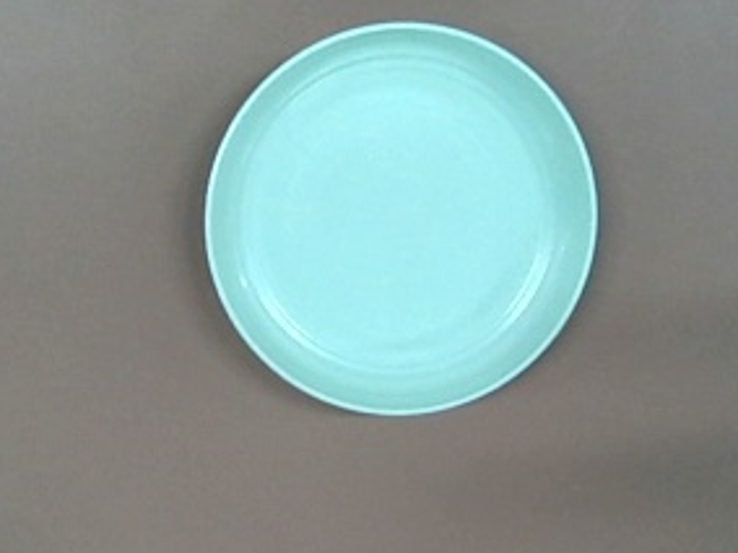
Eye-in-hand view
Query: Give me the range from the camera to point 94,89.
Result: 52.5 centimetres
Query: If I'm looking through this camera, how far away is point 118,97?
Result: 52.6 centimetres
Query: How far does point 118,97 sit from point 593,206?
Result: 25.0 centimetres
Query: How far is it from point 508,263 over to point 500,253?
Result: 0.7 centimetres
Query: Distance of point 593,206 from the lens?
Result: 52.2 centimetres
